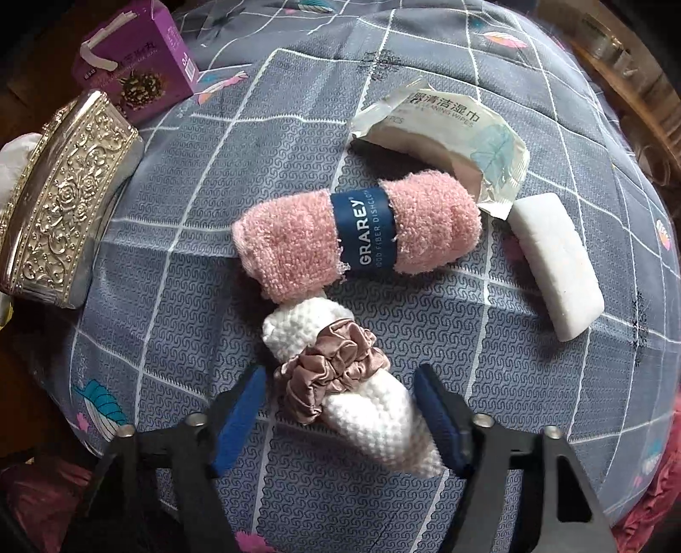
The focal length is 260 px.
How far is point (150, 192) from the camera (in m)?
0.164
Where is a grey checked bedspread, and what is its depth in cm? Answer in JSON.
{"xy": [166, 331], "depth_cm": 14.3}
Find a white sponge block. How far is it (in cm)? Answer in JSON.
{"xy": [556, 256], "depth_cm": 12.4}
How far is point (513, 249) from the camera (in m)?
0.146
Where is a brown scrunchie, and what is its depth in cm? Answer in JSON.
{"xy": [341, 360], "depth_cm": 10.7}
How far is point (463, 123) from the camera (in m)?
0.120
